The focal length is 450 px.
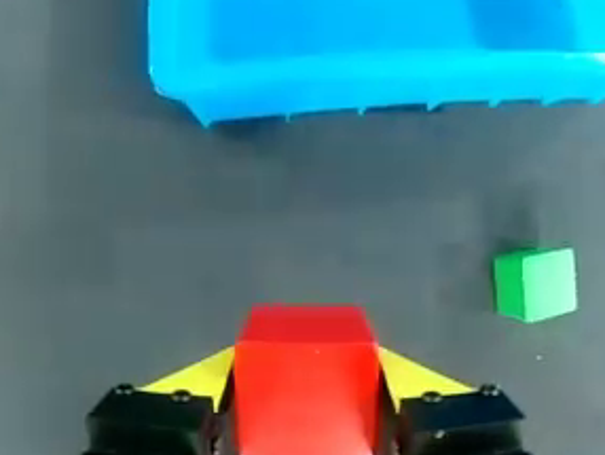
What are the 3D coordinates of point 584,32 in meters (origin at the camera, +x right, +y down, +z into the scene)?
(0.159, -0.105, 0.195)

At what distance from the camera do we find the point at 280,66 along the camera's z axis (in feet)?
0.426

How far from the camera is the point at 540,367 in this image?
203 millimetres

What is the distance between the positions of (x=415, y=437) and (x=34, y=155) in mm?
209

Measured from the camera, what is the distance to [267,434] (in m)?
0.099

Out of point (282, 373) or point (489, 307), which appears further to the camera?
point (489, 307)

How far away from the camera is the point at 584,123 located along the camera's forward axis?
0.207 meters

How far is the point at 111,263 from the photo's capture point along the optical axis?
19.4 centimetres

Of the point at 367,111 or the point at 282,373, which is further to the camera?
the point at 367,111

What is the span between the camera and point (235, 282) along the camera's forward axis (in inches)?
7.79

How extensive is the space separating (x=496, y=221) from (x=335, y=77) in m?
0.119

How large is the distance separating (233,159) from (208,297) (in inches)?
2.49

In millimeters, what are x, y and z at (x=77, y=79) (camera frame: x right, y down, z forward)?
(-116, -73, 198)

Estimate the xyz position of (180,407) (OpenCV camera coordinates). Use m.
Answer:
(-0.025, 0.038, 0.085)

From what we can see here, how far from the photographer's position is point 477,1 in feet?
0.664

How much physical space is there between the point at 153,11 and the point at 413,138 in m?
0.129

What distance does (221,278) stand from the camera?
19.8 centimetres

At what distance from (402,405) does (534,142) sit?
0.174 m

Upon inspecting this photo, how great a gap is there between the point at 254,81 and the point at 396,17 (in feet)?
0.359

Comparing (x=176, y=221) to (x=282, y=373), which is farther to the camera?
(x=176, y=221)

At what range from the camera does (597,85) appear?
17.0 centimetres
